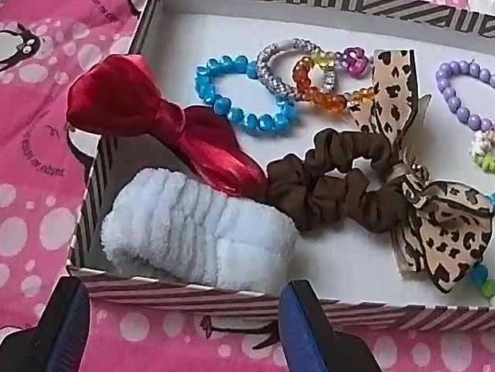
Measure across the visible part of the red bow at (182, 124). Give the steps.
True span ≈ 9.5 cm
Endpoints: (76, 79), (246, 152)
Apparent span = √((246 − 76)² + (152 − 79)²) = 185 px
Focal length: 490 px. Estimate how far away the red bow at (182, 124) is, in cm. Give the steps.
Depth = focal length × true span / apparent span = 490 × 9.5 / 185 = 25.2 cm
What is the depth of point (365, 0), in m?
0.315
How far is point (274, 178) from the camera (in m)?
0.248
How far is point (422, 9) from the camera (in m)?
0.310
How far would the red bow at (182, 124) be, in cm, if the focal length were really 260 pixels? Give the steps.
Depth = focal length × true span / apparent span = 260 × 9.5 / 185 = 13.4 cm
